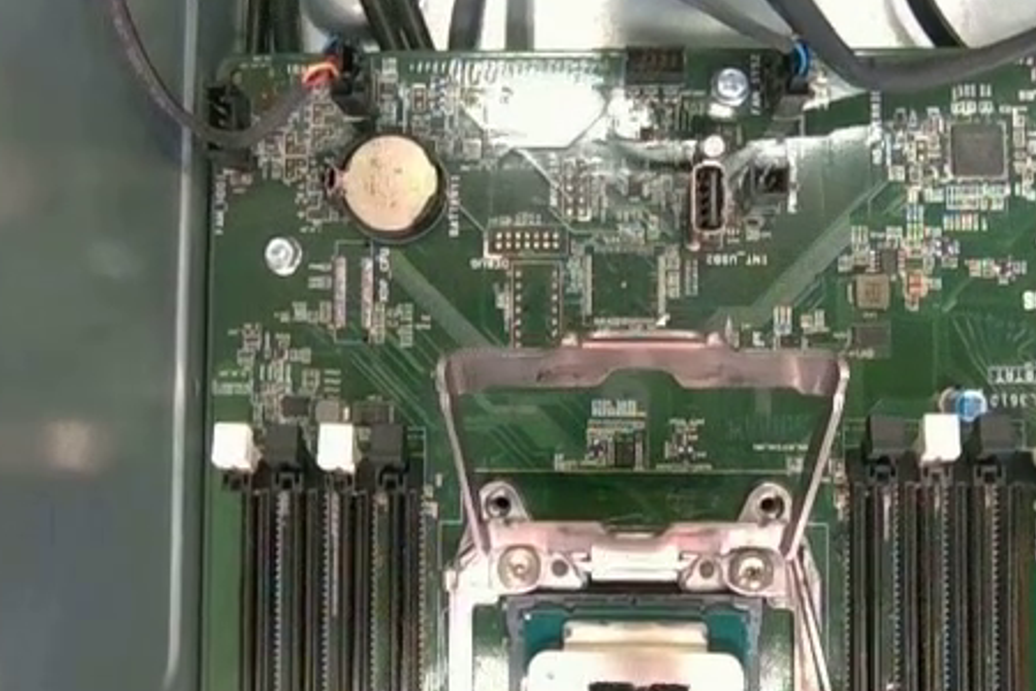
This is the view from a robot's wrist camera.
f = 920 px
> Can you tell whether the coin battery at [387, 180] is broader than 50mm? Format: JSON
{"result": false}
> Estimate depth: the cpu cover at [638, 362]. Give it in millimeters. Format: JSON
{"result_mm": 187}
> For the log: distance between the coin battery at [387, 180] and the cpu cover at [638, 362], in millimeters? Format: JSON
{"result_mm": 63}
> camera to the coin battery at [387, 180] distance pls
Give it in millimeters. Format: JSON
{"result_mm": 187}
